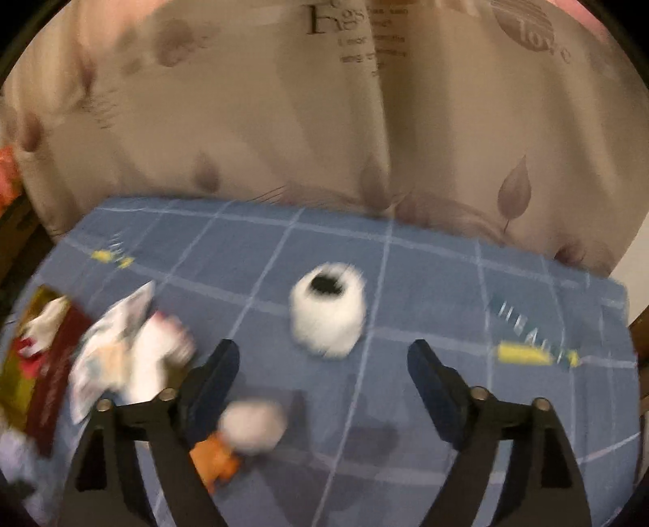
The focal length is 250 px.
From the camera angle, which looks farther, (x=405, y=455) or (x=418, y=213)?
(x=418, y=213)

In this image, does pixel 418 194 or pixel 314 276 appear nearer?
pixel 314 276

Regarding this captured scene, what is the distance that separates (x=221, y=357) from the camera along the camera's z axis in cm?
8.9

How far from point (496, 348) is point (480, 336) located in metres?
0.02

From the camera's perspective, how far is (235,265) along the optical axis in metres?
0.28

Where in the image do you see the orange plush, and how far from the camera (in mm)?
(214,458), 122 mm

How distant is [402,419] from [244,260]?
237 mm

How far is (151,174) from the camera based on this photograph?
1.178 feet

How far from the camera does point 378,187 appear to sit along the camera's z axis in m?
0.28

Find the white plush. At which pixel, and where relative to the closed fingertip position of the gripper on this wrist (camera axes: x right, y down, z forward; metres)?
(328, 312), offset (0.003, -0.009, 0.059)

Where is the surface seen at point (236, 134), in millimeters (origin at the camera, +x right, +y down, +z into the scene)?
(-117, -190, 284)

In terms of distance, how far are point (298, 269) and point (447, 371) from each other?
0.21m

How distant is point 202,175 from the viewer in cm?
34.6

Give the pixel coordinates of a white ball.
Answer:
(254,425)

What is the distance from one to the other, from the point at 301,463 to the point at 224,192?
0.38 meters

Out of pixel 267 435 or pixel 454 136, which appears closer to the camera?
pixel 267 435

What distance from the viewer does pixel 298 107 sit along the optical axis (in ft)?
0.79

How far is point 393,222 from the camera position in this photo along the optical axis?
320 millimetres

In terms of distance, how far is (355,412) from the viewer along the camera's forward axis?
174 mm

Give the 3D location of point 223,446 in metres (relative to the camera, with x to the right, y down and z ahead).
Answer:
(-0.068, 0.116, 0.131)
